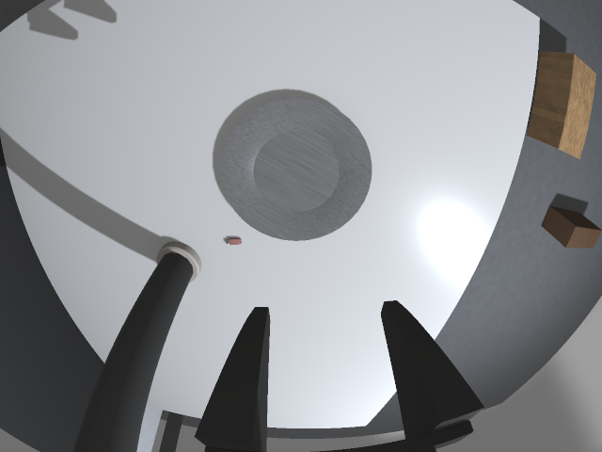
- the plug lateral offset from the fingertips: 12 centimetres to the left
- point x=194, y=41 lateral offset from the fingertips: 16 centimetres to the left
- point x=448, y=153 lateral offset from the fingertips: 23 centimetres to the right
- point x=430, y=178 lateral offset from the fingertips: 21 centimetres to the right
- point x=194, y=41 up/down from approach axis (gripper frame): 19 centimetres up
